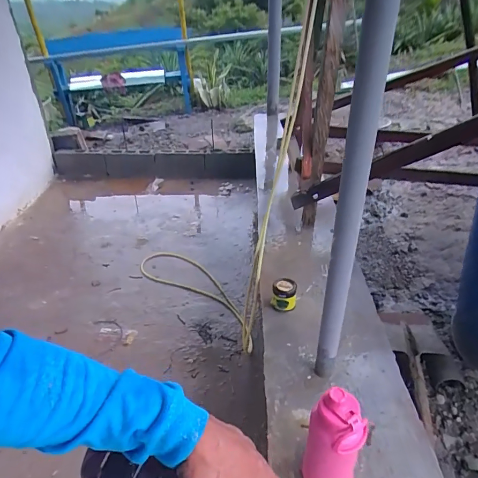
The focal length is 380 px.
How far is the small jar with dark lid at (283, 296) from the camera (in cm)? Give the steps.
Opposite edges: (284, 277), (284, 311)
True size ≈ 10.3 cm
Size in the image = 311 - 277 = 34 px
Distance from the camera = focal length × true size / size in the image = 380 × 10.3 / 34 = 115.1 cm
